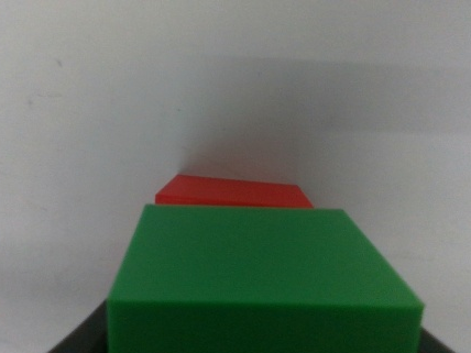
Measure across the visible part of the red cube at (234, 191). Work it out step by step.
Real size ≈ 5.6 cm
Edge pixels: (161, 189), (303, 193)
Apparent size = √((303 - 161)² + (193 - 189)²) = 142 px
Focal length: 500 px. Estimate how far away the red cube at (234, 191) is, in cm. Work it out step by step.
Depth = focal length × real size / apparent size = 500 × 5.6 / 142 = 19.7 cm
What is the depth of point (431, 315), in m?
0.213
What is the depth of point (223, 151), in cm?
20.1
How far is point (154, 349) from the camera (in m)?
0.096
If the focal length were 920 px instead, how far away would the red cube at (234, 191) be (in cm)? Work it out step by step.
Depth = focal length × real size / apparent size = 920 × 5.6 / 142 = 36.3 cm
